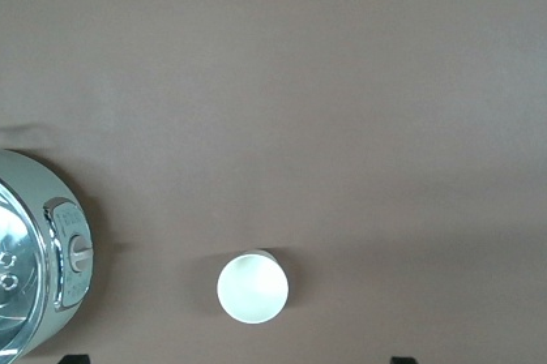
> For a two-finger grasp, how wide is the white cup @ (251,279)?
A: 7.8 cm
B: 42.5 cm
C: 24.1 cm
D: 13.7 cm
A
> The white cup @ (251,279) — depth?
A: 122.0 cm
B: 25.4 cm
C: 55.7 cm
C
